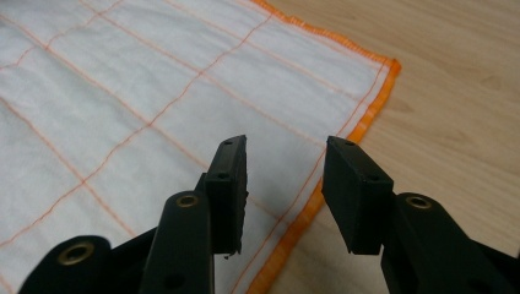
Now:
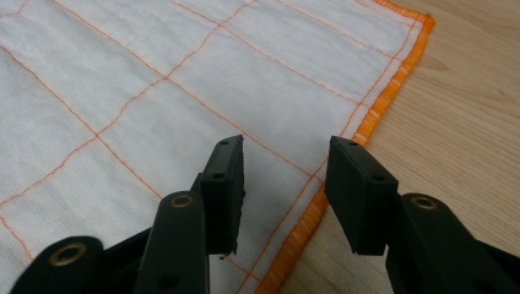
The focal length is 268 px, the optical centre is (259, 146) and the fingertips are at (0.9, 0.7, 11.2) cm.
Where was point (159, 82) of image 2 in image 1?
[142, 129]
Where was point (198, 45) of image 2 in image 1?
[180, 93]
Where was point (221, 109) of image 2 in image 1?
[198, 155]
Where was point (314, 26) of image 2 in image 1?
[288, 72]
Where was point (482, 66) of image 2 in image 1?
[444, 108]
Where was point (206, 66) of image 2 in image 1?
[187, 113]
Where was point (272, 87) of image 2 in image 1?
[247, 133]
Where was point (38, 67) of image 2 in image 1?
[33, 117]
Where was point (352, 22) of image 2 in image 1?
[324, 67]
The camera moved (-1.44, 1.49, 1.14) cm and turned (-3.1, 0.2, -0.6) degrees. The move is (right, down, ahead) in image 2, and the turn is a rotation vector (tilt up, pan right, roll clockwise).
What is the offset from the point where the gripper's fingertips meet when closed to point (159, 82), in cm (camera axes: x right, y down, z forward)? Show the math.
In image 1: (142, 129)
Lens distortion: small
With the camera's turn undone = (142, 129) rotated by (3.1, -0.2, 0.6) degrees = (141, 113)
Disparity in y = 113 - 82 = 31 px
Pixels from centre = 113 - 146 = -33 px
Depth = (focal length * move down - pixels from centre * move ahead) / disparity = (268 * 1.49 - (-33) * 1.14) / 31 = (399.32 - (-37.62)) / 31 = 436.94 / 31 = 14.1 cm
Right of the camera = (x - centre x) * depth / focal length = (159 - 259) * 14.1 / 268 = -5.3 cm
Down from the camera = (y - centre y) * depth / focal length = (82 - 146) * 14.1 / 268 = -3.4 cm
From the fingertips = (right, down, depth) - fingertips = (-5.3, -3.4, 14.1) - (0.9, 0.7, 11.2) = (-6.2, -4.1, 2.9) cm
Between the fingers? no
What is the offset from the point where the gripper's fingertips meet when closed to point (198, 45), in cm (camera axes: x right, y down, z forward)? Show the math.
In image 1: (180, 93)
Lens distortion: small
With the camera's turn undone = (180, 93) rotated by (3.1, -0.2, 0.6) degrees = (179, 77)
Disparity in y = 77 - 45 = 32 px
Pixels from centre = 77 - 146 = -69 px
Depth = (focal length * move down - pixels from centre * move ahead) / disparity = (268 * 1.49 - (-69) * 1.14) / 32 = (399.32 - (-78.66)) / 32 = 477.98 / 32 = 14.9 cm
Right of the camera = (x - centre x) * depth / focal length = (198 - 259) * 14.9 / 268 = -3.4 cm
Down from the camera = (y - centre y) * depth / focal length = (45 - 146) * 14.9 / 268 = -5.6 cm
From the fingertips = (right, down, depth) - fingertips = (-3.4, -5.6, 14.9) - (0.9, 0.7, 11.2) = (-4.3, -6.3, 3.7) cm
Between the fingers? no
